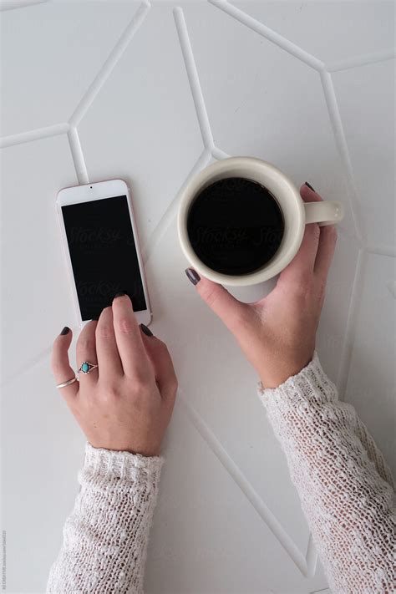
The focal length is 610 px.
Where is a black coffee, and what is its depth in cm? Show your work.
Position in the image: (235, 225)
Opposite edges: (231, 177), (239, 274)
Span in the image = √((239 - 231)² + (274 - 177)²) = 97 px
True span ≈ 8.0 cm
Distance = focal length · true span / span in the image = 610 · 8.0 / 97 = 50.3 cm
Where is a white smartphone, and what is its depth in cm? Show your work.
Position in the image: (102, 248)
Opposite edges: (88, 185), (139, 322)
Span in the image = √((139 - 88)² + (322 - 185)²) = 146 px
True span ≈ 13.8 cm
Distance = focal length · true span / span in the image = 610 · 13.8 / 146 = 57.7 cm
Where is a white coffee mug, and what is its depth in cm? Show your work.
Position in the image: (285, 202)
Opposite edges: (178, 214), (342, 215)
Span in the image = √((342 - 178)² + (215 - 214)²) = 164 px
True span ≈ 12.7 cm
Distance = focal length · true span / span in the image = 610 · 12.7 / 164 = 47.2 cm
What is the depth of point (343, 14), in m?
0.580
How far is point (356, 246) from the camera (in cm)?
57.9
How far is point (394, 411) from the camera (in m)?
0.577
